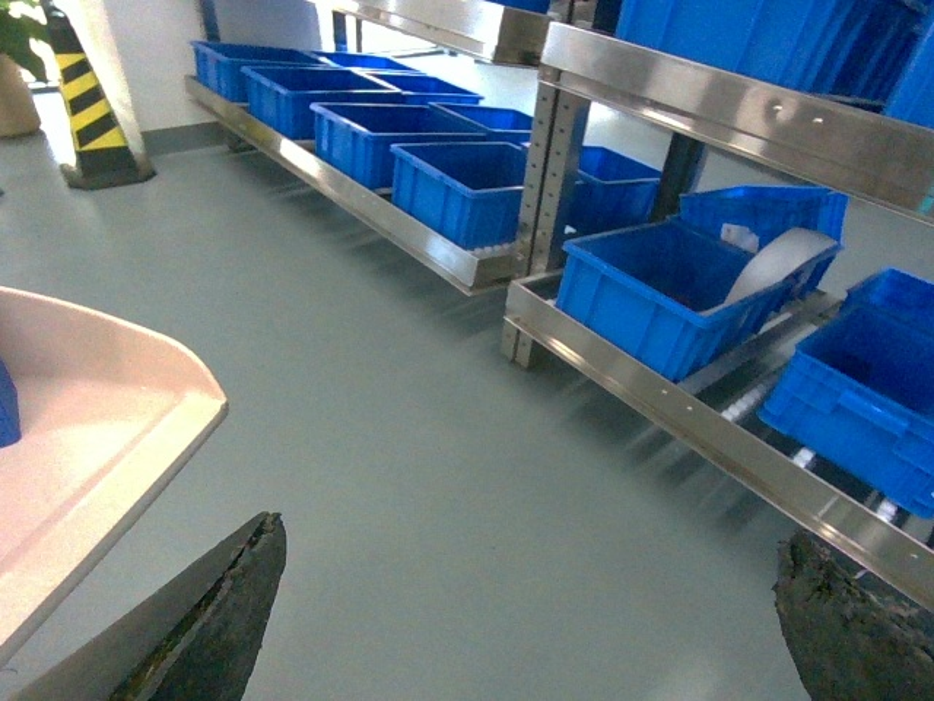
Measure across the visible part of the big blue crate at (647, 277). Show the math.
Physical span ≈ 44.5 cm
Edges: (584, 237), (745, 339)
Apparent span = √((745 − 584)² + (339 − 237)²) = 191 px
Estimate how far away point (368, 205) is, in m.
1.826
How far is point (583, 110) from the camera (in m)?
1.242
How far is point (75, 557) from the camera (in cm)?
22.7
